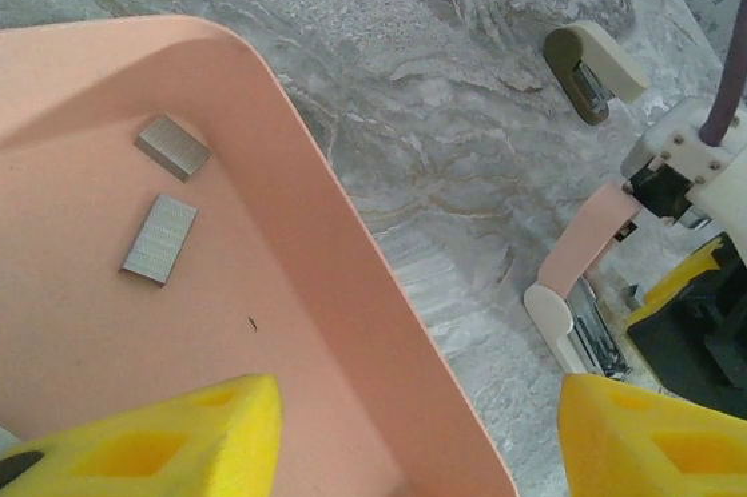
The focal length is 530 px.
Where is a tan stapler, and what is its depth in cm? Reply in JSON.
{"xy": [595, 71], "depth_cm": 32.6}
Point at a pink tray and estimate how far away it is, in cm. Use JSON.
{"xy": [83, 340], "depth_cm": 13.8}
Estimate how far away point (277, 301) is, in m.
0.174
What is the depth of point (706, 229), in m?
0.392
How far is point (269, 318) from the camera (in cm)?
17.0
